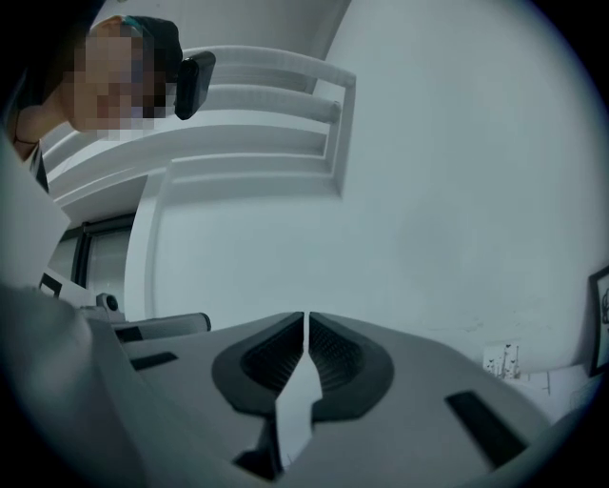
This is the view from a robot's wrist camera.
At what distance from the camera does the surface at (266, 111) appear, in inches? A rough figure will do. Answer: 22 inches
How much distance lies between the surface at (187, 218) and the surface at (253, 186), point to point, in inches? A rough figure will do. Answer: 13 inches
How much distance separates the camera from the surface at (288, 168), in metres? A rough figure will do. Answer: 0.75 metres
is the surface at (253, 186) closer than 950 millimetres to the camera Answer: yes
